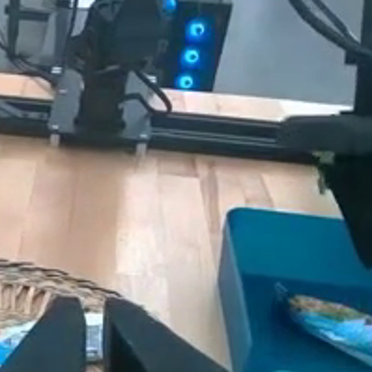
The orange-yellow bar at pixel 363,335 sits 51.2 cm from the camera.
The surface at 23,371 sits 7.2 cm from the camera.
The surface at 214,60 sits 312.4 cm from the camera.
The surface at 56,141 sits 76.6 cm from the camera.
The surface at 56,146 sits 76.5 cm from the camera.
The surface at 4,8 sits 271.3 cm from the camera.
